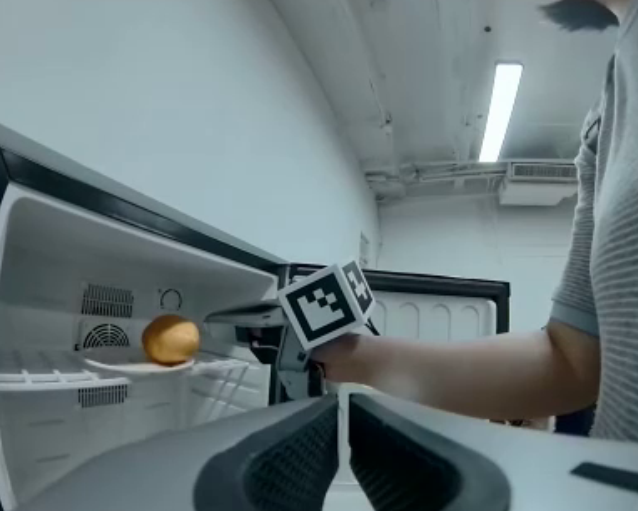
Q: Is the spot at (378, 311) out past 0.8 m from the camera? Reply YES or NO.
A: NO.
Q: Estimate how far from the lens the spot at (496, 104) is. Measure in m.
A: 1.49
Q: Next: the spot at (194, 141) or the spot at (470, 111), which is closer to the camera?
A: spot at (194, 141)
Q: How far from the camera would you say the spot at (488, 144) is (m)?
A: 1.89
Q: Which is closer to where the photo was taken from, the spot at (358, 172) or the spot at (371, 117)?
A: spot at (371, 117)
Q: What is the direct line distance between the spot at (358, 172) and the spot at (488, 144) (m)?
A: 1.40
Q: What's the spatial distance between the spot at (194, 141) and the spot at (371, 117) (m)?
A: 1.88
